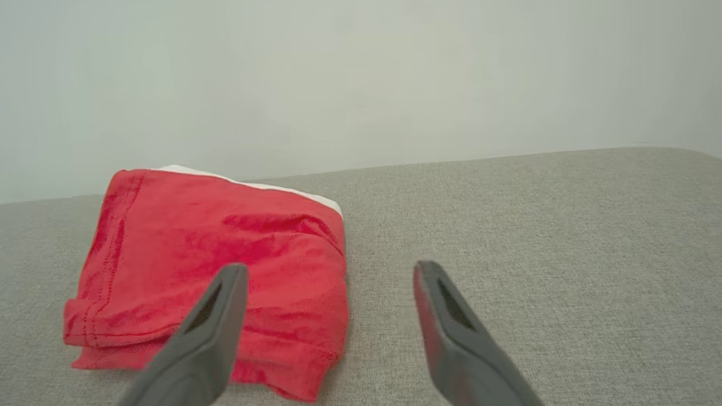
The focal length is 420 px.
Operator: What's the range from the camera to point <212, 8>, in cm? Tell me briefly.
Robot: 57.6 centimetres, roughly.
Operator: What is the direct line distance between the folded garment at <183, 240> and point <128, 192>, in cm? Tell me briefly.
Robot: About 6.8 centimetres apart.
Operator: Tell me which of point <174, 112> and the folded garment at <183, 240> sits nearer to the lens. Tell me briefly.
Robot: The closer one is the folded garment at <183, 240>.
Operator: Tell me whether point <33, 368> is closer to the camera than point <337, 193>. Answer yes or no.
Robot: Yes.
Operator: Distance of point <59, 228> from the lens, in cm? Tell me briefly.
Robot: That's 39.7 centimetres.
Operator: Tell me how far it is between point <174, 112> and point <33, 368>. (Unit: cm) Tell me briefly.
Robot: It's about 47.4 centimetres.
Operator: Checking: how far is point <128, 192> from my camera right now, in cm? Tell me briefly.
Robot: Roughly 27.8 centimetres from the viewpoint.
